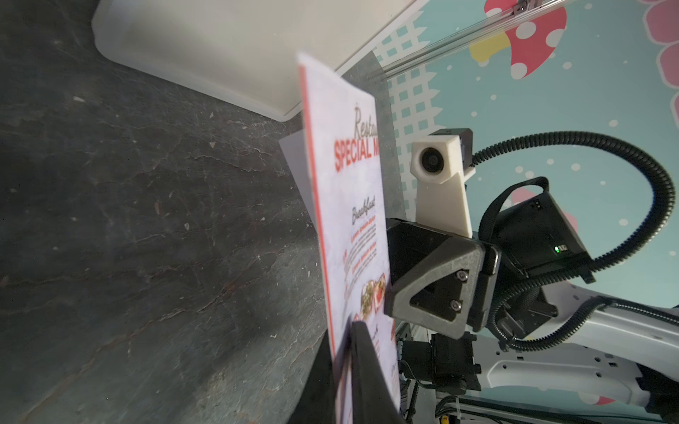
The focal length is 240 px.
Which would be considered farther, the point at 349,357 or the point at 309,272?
the point at 309,272

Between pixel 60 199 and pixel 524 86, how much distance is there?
92.2 cm

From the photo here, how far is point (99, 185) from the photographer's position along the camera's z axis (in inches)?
5.26

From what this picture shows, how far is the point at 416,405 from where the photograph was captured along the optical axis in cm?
53.9

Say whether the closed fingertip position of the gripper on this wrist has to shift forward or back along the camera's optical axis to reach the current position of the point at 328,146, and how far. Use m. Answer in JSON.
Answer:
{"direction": "back", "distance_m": 0.021}

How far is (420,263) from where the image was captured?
16.3 centimetres

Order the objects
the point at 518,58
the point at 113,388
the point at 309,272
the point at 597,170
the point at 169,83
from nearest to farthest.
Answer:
the point at 113,388 → the point at 169,83 → the point at 309,272 → the point at 597,170 → the point at 518,58

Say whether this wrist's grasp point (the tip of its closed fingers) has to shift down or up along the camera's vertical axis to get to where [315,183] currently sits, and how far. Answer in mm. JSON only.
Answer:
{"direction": "up", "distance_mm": 56}

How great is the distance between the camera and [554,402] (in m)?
0.644

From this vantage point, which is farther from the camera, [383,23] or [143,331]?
[383,23]

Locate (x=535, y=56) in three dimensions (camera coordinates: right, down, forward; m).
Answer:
(0.545, -0.396, 0.669)

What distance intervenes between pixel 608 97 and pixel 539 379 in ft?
2.161

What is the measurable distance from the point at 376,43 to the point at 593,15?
796 mm

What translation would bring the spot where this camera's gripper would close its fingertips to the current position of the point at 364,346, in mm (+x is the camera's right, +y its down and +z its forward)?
(7, -7, -17)

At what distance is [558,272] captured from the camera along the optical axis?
20.6cm

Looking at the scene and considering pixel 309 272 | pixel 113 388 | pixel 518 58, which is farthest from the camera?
pixel 518 58

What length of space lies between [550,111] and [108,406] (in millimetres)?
927

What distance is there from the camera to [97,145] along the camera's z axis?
136mm

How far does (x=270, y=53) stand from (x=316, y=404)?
8.51 inches

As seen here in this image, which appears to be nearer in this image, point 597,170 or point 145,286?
point 145,286

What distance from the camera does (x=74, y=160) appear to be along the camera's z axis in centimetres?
12.7

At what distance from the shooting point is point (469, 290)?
0.561ft

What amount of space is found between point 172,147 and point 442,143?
198 mm

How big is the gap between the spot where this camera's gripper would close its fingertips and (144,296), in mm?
130

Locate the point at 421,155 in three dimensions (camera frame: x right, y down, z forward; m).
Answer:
(0.066, -0.039, 0.199)

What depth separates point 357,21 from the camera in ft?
0.652

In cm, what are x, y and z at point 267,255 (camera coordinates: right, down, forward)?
(-7.4, 4.5, 23.3)
